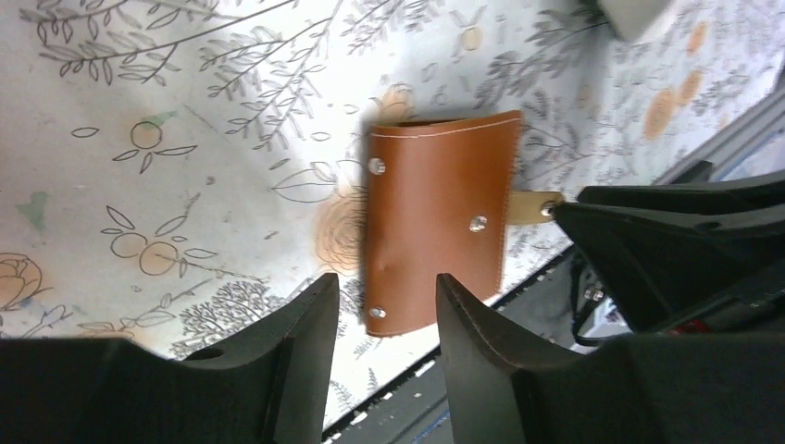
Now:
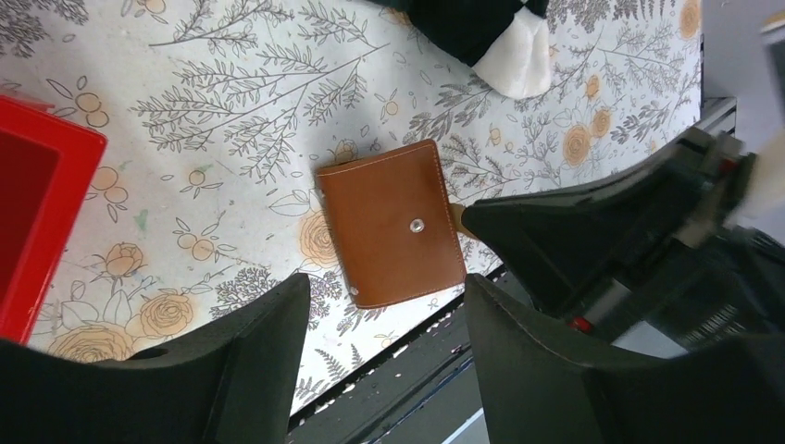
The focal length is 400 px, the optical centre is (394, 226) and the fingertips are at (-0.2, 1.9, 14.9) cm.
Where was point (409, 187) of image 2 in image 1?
[483, 169]
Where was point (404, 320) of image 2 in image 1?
[434, 334]
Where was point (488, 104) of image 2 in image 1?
[587, 48]
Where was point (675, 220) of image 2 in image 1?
out of view
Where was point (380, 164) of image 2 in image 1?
[459, 132]
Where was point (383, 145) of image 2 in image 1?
[450, 98]
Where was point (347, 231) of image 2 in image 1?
[395, 224]
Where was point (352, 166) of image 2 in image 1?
[432, 132]
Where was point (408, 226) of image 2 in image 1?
[468, 223]
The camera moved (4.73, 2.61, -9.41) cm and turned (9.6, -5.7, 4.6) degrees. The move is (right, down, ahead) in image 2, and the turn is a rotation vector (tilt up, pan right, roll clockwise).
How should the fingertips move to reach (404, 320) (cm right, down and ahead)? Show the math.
Same point in image 1: (434, 334)
Lens distortion: small
Corrected for the turn = (434, 334) rotated by (-9.6, 5.7, -4.6) degrees = (491, 407)
Parallax in x = 491 - 404 = 87 px
Pixels from centre = 491 - 394 = 97 px
Depth = (focal length * move right - pixels from centre * move ahead) / parallax = (400 * 4.73 - 97 * (-9.41)) / 87 = (1892 - (-912.77)) / 87 = 2804.77 / 87 = 32.2 cm
Right of the camera = (x - centre x) * depth / focal length = (404 - 394) * 32.2 / 400 = 0.8 cm
Down from the camera = (y - centre y) * depth / focal length = (320 - 226) * 32.2 / 400 = 7.6 cm
Offset = (right, down, depth) - fingertips = (0.8, 7.6, 32.2) - (-0.2, 1.9, 14.9) = (1.0, 5.7, 17.3) cm
Between the fingers? no
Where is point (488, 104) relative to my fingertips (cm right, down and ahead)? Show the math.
Same point in image 1: (587, 48)
Lens distortion: small
Corrected for the turn = (587, 48) rotated by (-9.6, 5.7, -4.6) degrees = (612, 101)
Parallax in x = 612 - 488 = 124 px
Pixels from centre = 612 - 394 = 218 px
Depth = (focal length * move right - pixels from centre * move ahead) / parallax = (400 * 4.73 - 218 * (-9.41)) / 124 = (1892 - (-2051.38)) / 124 = 3943.38 / 124 = 31.8 cm
Right of the camera = (x - centre x) * depth / focal length = (488 - 394) * 31.8 / 400 = 7.5 cm
Down from the camera = (y - centre y) * depth / focal length = (104 - 226) * 31.8 / 400 = -9.7 cm
Offset = (right, down, depth) - fingertips = (7.5, -9.7, 31.8) - (-0.2, 1.9, 14.9) = (7.7, -11.6, 16.9) cm
Between the fingers? no
